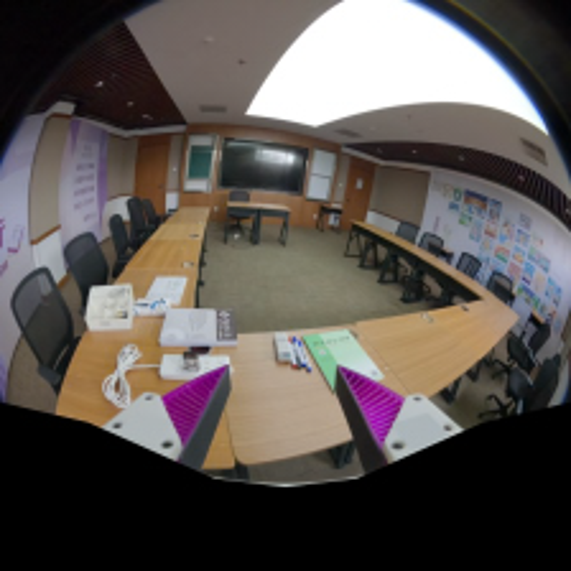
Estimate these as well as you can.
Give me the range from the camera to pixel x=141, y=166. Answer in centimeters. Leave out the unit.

422

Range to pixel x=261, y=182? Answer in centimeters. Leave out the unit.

534

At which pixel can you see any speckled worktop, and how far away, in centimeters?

No speckled worktop visible

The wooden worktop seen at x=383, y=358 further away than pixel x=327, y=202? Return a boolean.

False

